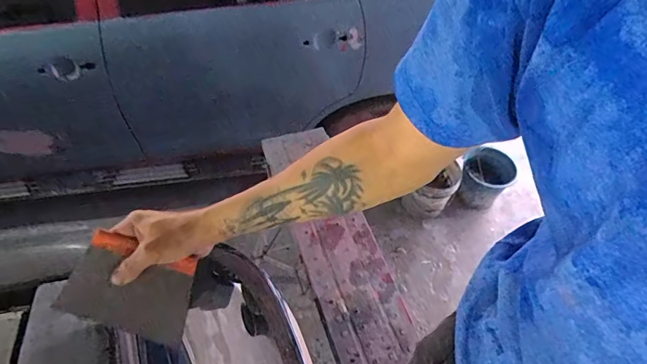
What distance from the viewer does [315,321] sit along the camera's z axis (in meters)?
2.231

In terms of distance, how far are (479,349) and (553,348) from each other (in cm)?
14.4

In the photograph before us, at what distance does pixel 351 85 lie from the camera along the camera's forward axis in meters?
2.096

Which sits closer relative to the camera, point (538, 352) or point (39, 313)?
point (538, 352)

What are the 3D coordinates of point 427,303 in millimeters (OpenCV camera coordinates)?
(561, 656, 2369)

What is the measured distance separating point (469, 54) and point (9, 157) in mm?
2261

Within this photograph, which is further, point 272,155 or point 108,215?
point 108,215

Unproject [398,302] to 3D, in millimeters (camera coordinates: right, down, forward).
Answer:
(231, 373, 1353)

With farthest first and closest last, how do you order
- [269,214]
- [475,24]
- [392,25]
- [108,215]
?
[108,215]
[392,25]
[269,214]
[475,24]

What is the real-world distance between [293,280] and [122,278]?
189.5 cm

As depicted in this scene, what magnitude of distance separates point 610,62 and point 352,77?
75.62 inches

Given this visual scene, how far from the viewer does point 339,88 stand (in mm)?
2070

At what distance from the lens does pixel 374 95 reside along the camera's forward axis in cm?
219.0

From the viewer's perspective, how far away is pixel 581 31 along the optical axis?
197mm

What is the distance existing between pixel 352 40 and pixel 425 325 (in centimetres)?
145.5

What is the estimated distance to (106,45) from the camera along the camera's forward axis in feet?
5.382

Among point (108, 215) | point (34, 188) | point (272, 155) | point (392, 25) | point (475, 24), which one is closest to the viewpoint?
point (475, 24)

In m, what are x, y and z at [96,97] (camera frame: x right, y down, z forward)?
(-0.959, -0.356, 1.850)

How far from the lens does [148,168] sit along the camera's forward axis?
2.268 meters

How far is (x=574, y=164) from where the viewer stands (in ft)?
0.738

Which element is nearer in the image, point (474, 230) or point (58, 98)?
point (58, 98)

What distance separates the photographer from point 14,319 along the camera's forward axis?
48.8 cm

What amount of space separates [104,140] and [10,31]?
66.6 cm
